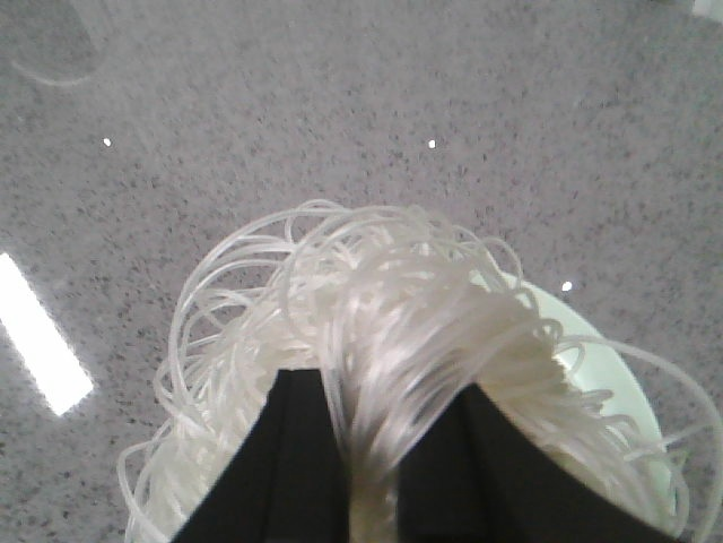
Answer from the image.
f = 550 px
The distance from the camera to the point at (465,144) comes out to 13.6 in.
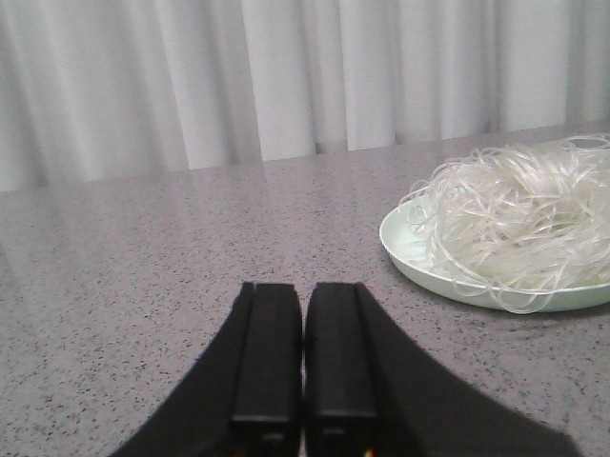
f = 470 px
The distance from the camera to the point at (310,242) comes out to 16.0 in.
